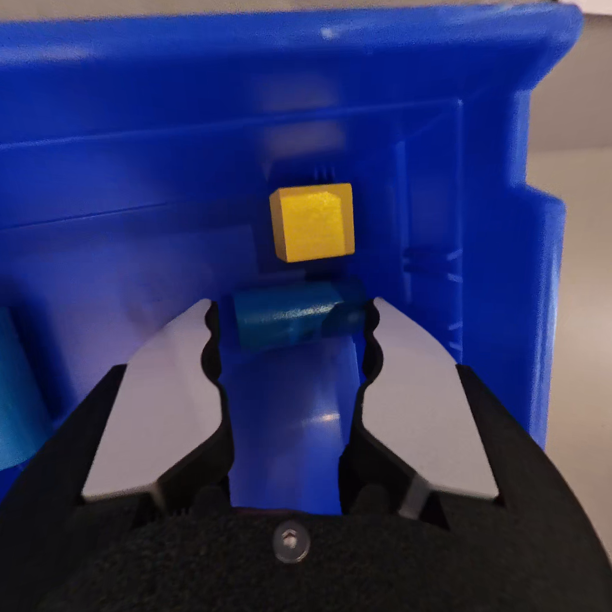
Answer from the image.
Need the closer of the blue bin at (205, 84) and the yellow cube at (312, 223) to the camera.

the blue bin

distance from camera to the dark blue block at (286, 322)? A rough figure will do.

around 0.13 metres

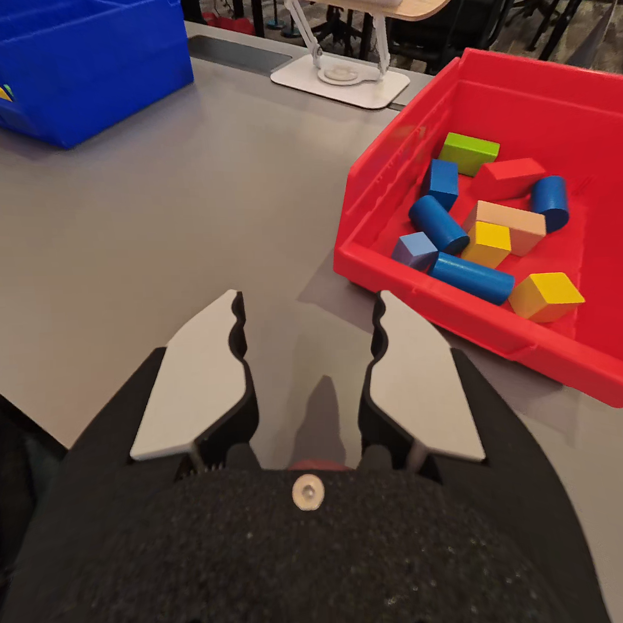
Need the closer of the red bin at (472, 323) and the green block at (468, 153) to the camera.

the red bin

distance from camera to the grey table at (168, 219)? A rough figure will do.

around 0.28 metres

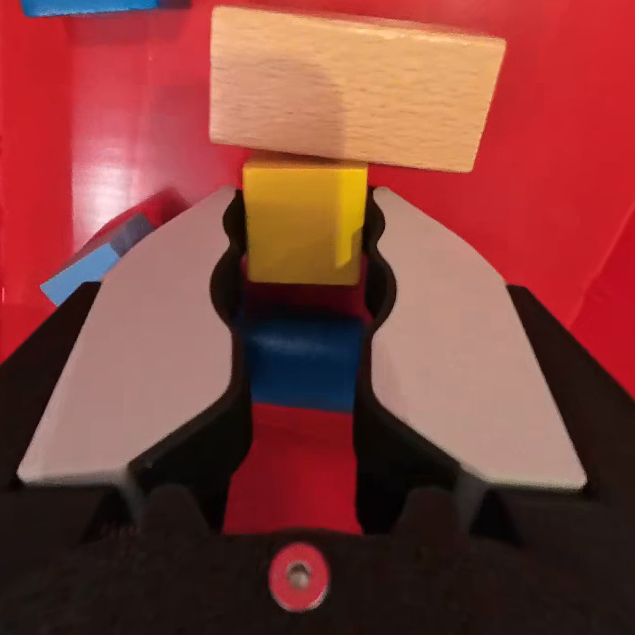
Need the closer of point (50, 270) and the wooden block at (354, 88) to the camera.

the wooden block at (354, 88)

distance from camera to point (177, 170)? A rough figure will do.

around 0.14 metres

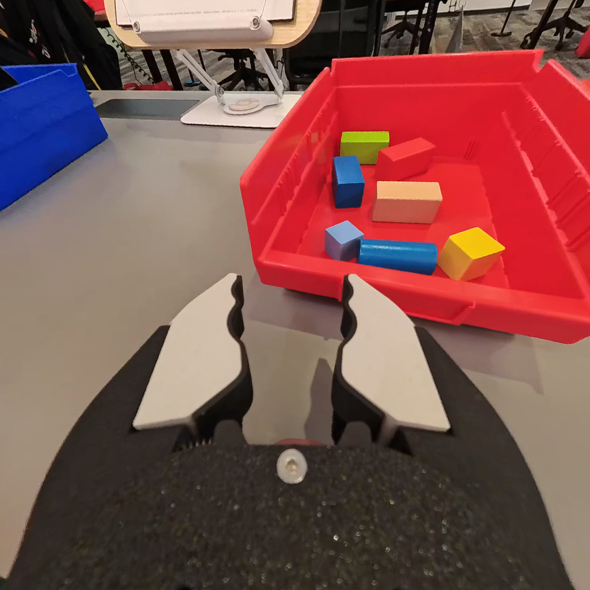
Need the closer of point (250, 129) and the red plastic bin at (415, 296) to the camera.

the red plastic bin at (415, 296)

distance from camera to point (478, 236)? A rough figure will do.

around 0.20 metres

